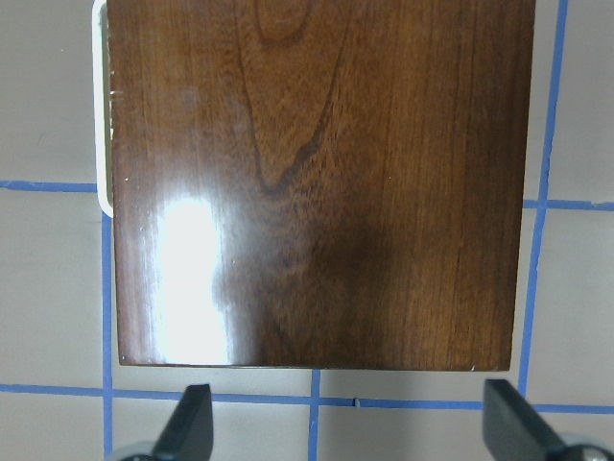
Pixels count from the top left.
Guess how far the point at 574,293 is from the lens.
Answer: 19.9 inches
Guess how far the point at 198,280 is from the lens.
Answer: 11.6 inches
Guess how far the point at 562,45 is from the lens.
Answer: 18.7 inches
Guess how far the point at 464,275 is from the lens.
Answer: 11.7 inches
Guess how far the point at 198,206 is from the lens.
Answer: 11.4 inches
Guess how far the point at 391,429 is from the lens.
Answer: 20.7 inches
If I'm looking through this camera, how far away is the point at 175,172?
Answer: 11.3 inches
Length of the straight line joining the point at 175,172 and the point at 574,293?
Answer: 18.0 inches
